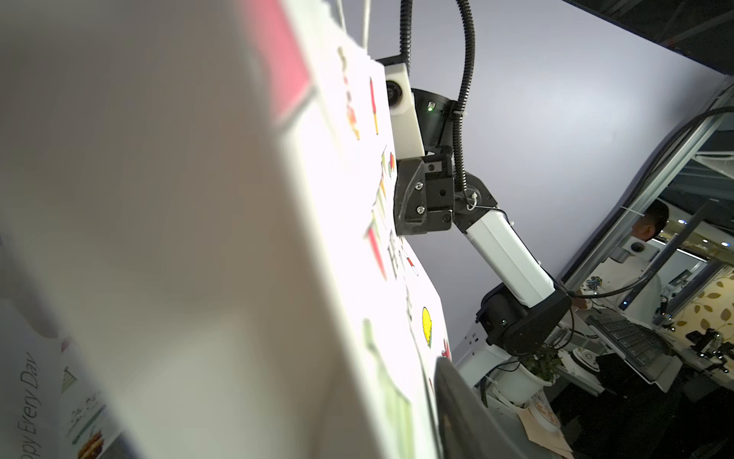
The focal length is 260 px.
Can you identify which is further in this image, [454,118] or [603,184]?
[603,184]

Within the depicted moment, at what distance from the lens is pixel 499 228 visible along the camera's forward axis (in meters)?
0.336

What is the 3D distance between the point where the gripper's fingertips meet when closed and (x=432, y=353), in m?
0.041

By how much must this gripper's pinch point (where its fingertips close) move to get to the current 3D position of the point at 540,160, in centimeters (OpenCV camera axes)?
(42.2, -20.3, 54.3)

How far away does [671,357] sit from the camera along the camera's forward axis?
2.330 feet

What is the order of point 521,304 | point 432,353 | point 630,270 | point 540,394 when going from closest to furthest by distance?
point 432,353, point 521,304, point 630,270, point 540,394

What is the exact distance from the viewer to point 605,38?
21.91 inches

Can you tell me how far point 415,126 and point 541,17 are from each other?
617 mm

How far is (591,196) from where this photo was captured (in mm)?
635

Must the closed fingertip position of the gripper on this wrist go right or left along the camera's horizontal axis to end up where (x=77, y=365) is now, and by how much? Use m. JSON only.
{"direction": "left", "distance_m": 0.311}

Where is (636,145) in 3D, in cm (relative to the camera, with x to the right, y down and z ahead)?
(61.3, -17.4, 59.2)

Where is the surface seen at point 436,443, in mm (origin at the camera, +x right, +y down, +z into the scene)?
(20, 61, 77)

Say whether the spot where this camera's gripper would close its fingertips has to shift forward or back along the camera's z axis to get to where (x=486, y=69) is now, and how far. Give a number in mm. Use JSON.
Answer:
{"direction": "forward", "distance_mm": 519}

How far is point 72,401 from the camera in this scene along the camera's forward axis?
281 millimetres

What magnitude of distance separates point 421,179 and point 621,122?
2.204 feet

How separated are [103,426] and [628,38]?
3.707 feet

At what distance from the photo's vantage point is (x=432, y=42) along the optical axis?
62.6 centimetres

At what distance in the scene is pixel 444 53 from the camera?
2.060 feet

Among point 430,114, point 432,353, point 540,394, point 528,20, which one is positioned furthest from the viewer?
point 540,394

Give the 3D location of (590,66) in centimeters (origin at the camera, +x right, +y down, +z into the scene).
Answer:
(49.3, -33.4, 57.4)

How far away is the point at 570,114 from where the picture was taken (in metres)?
0.603

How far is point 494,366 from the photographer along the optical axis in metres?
0.428

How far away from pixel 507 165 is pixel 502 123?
97 millimetres

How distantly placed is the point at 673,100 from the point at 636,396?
5.517ft

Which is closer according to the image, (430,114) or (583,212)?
(430,114)

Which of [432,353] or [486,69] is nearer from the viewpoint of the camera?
[432,353]

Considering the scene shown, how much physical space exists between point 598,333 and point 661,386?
0.399 feet
